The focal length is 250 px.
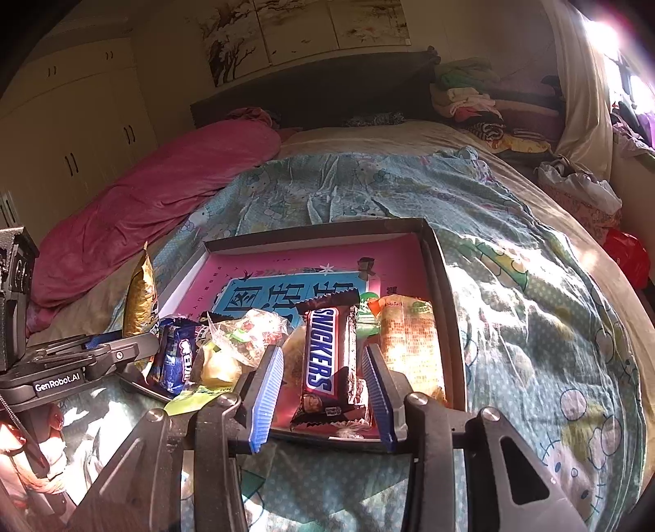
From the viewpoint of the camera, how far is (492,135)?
97.7 cm

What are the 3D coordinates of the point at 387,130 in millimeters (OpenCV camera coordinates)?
(316, -790, 1068)

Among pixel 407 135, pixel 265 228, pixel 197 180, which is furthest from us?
pixel 407 135

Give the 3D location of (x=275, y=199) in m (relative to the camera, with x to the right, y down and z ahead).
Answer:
(-0.100, -0.176, 0.481)

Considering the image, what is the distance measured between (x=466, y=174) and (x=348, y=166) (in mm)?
262

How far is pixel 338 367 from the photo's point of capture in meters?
0.13

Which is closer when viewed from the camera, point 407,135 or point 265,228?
point 265,228

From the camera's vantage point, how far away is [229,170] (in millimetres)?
741

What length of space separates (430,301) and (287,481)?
6.98 inches

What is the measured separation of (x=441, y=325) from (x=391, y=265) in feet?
0.31

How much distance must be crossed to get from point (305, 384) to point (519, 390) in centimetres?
15.5

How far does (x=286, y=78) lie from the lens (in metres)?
1.51

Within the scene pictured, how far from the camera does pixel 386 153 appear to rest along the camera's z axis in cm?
67.2

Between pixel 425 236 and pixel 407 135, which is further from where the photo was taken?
pixel 407 135

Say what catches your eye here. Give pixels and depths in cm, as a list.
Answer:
- orange-printed packet (409, 344): 14.8 cm
- yellow packet (141, 299): 15.4 cm
- cartoon-print quilt (532, 287): 17.8 cm
- blue packet (176, 356): 16.7 cm
- box (446, 295): 17.8 cm
- pink blanket (143, 209): 52.1 cm

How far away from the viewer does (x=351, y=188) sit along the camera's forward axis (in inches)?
18.66

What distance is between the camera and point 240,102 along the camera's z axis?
5.507 feet

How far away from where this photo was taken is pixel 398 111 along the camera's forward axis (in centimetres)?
144.1
